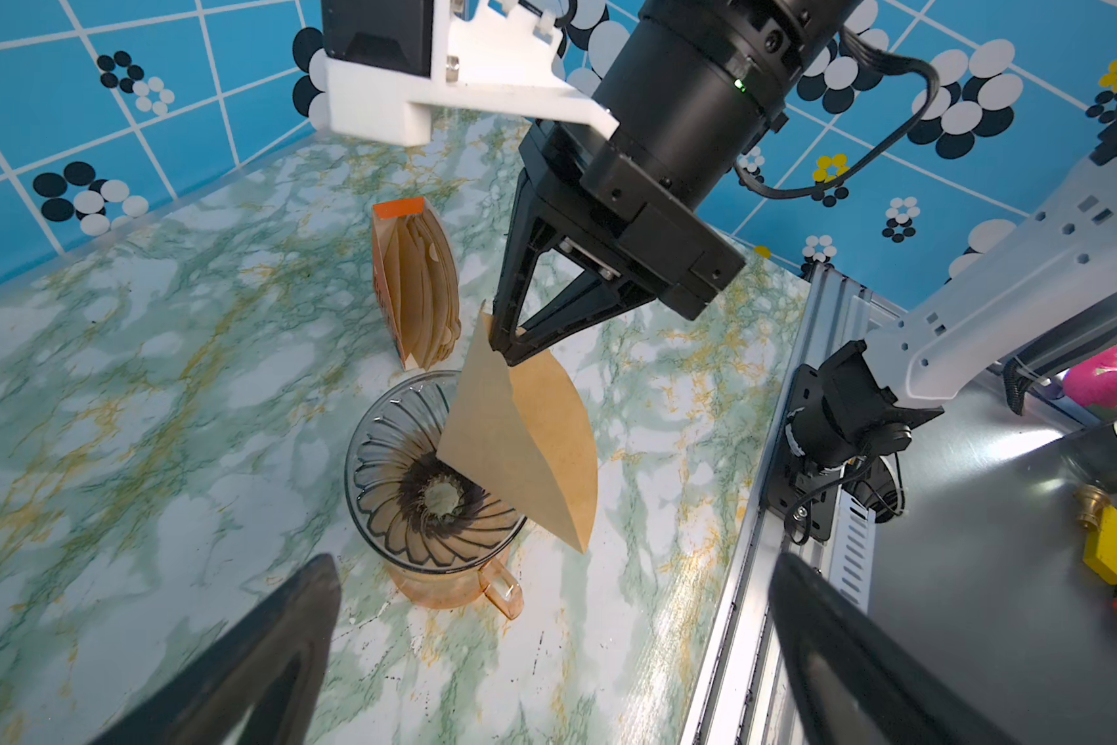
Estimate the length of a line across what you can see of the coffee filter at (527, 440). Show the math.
Real size ≈ 8.2 cm
Opposite edges: (492, 494), (569, 377)
Size in pixels = √((569 - 492)² + (494 - 377)²) = 140 px
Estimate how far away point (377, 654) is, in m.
0.329
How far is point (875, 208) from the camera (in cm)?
61.9
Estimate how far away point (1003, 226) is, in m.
0.555
